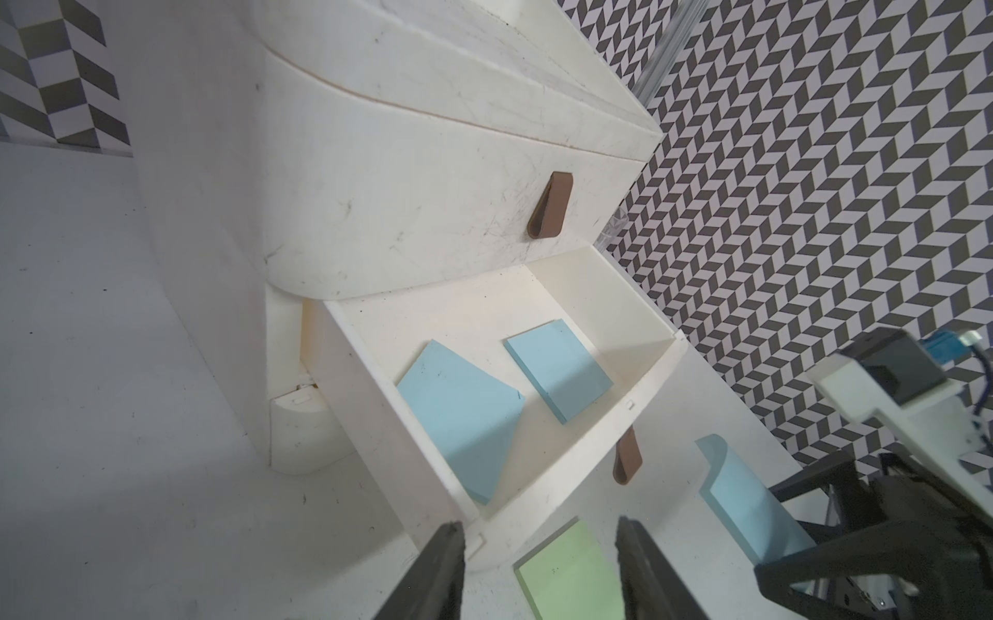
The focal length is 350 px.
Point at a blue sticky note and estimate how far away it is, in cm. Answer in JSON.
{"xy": [550, 354], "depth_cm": 28.5}
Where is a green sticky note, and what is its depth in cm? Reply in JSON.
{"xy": [567, 577], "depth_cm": 27.5}
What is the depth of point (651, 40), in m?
0.675
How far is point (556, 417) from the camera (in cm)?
25.4
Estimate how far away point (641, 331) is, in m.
0.305
